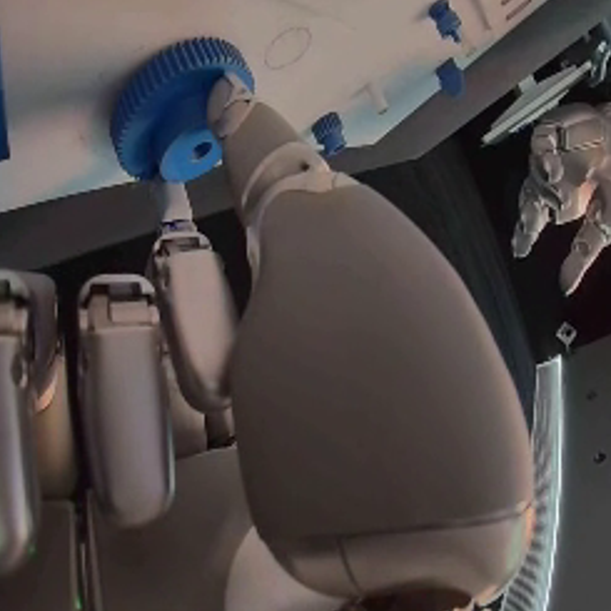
**Question:** What's the camera depth reading for the surface at x=280, y=61?
(a) 206 mm
(b) 133 mm
**Answer:** (b) 133 mm

**Question:** From the camera's point of view, is the surface at x=410, y=63 more than 100 mm away?
(a) Yes
(b) No
**Answer:** (a) Yes

**Question:** Depth of the surface at x=539, y=320 from the viewer?
(a) 1285 mm
(b) 11803 mm
(c) 2692 mm
(d) 5636 mm
**Answer:** (c) 2692 mm

**Question:** Depth reading at the surface at x=41, y=103?
(a) 114 mm
(b) 76 mm
**Answer:** (b) 76 mm

**Question:** How far are the surface at x=539, y=320 and the surface at x=410, y=63 from each other?
(a) 671 mm
(b) 3232 mm
(c) 305 mm
(d) 1472 mm
**Answer:** (b) 3232 mm

